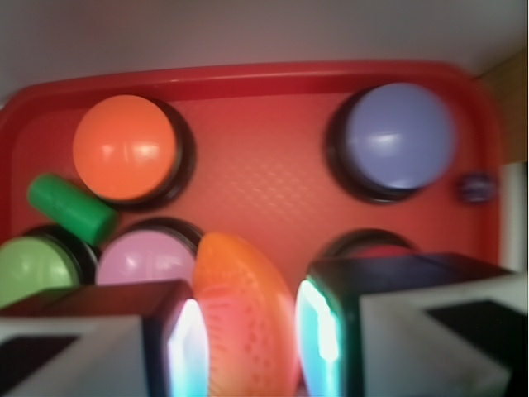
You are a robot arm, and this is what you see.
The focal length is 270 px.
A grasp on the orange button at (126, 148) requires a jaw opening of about 0.069 m.
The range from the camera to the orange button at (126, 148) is 0.172 m.
